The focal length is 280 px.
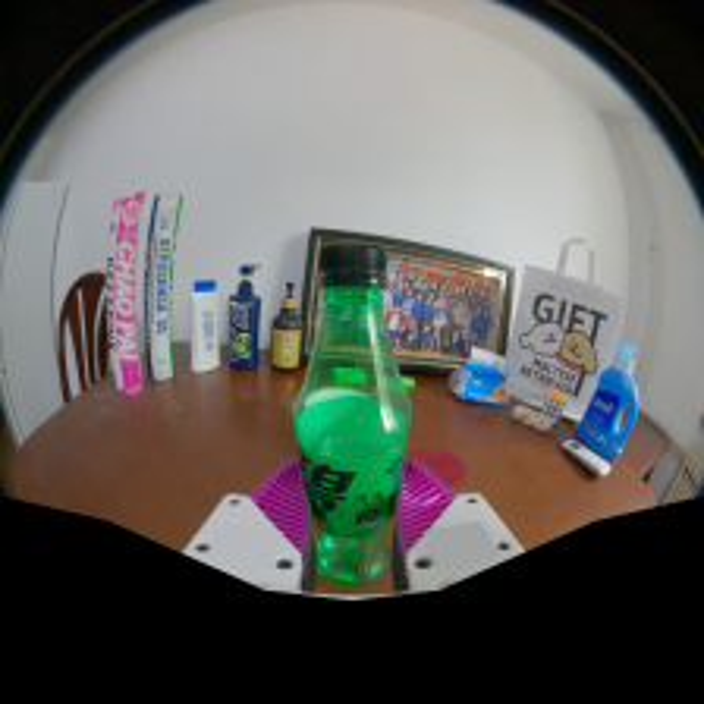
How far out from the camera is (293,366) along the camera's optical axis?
645mm

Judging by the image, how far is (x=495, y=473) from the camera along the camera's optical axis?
0.354 m

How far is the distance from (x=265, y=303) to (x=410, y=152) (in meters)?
0.630

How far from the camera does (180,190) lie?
0.603 m

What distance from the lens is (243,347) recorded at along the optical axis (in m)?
0.601

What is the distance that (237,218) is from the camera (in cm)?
66.7

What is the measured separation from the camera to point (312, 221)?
2.287 feet

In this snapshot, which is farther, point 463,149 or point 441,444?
point 463,149

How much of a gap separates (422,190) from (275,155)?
0.445 metres

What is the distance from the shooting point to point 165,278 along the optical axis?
43.7cm

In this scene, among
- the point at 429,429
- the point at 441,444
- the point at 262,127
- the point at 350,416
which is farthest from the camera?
the point at 262,127

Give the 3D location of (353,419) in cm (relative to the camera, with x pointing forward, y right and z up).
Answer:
(10.1, 0.0, -2.6)

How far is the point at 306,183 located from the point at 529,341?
0.743 m

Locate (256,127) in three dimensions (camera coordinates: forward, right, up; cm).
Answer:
(57.7, -29.3, 67.9)

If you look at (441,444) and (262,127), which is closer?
(441,444)

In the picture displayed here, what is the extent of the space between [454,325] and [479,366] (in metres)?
0.184

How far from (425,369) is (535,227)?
2.151 ft

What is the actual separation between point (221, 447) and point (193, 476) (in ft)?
0.235

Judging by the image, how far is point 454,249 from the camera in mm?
694

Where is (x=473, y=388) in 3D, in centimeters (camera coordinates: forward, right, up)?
(59.0, 27.8, -8.5)

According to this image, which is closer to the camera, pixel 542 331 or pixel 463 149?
pixel 542 331

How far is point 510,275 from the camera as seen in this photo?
28.23 inches

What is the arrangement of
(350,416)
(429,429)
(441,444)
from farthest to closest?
(429,429)
(441,444)
(350,416)
